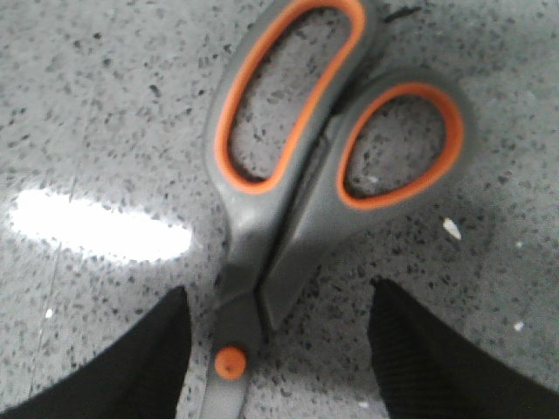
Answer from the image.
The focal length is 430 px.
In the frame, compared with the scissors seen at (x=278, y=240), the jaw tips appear lower.
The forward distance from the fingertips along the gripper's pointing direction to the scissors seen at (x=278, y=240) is 2.4cm.
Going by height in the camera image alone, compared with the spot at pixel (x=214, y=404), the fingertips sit higher.
